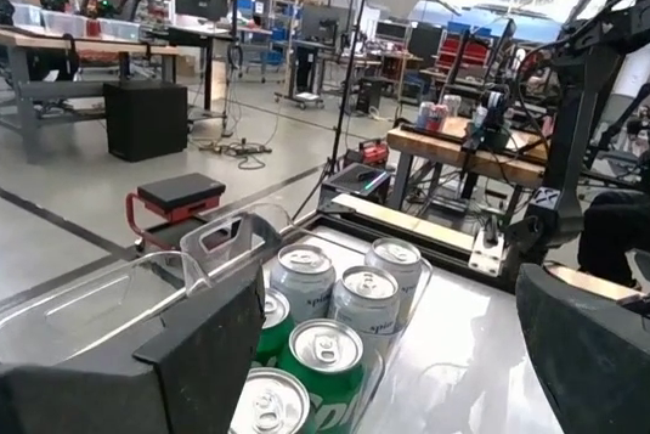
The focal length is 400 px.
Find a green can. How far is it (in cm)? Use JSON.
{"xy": [320, 359], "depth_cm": 27.1}
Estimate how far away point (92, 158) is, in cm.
308.4
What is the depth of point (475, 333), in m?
0.53
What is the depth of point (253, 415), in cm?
22.4
